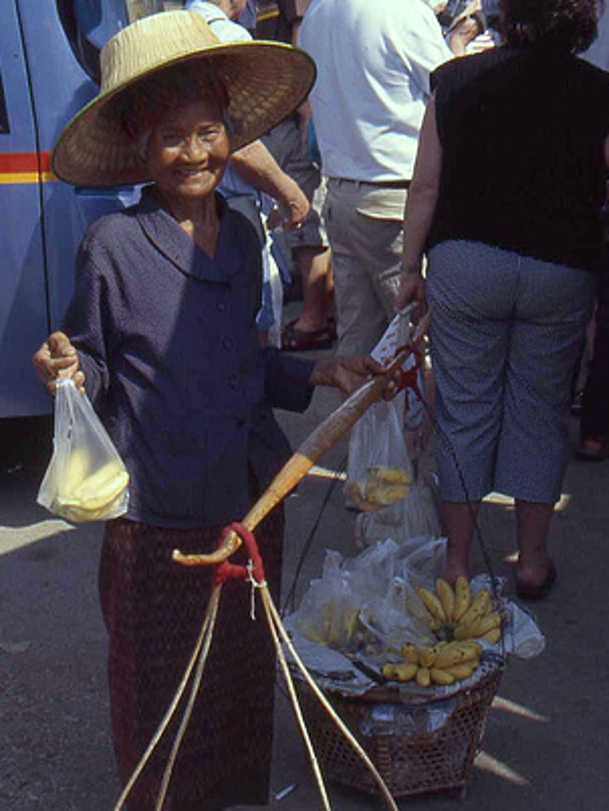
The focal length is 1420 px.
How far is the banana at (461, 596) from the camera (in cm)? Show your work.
Endpoints: (461, 577), (459, 620)
Physical span ≈ 11.3 cm
Span in the image = √((461 - 459)² + (620 - 577)²) = 43 px
Depth = focal length · physical span / span in the image = 1420 · 11.3 / 43 = 373.2 cm
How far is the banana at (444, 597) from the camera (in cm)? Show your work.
Endpoints: (439, 578), (452, 620)
Physical span ≈ 11.4 cm
Span in the image = √((452 - 439)² + (620 - 578)²) = 44 px
Depth = focal length · physical span / span in the image = 1420 · 11.4 / 44 = 367.9 cm
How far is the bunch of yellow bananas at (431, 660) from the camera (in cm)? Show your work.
Endpoints: (382, 667), (480, 662)
Physical span ≈ 23.8 cm
Span in the image = √((480 - 382)² + (667 - 662)²) = 98 px
Depth = focal length · physical span / span in the image = 1420 · 23.8 / 98 = 344.9 cm
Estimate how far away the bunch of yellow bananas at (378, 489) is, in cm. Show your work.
Endpoints: (344, 493), (411, 483)
Physical span ≈ 17.5 cm
Span in the image = √((411 - 344)² + (493 - 483)²) = 68 px
Depth = focal length · physical span / span in the image = 1420 · 17.5 / 68 = 365.4 cm
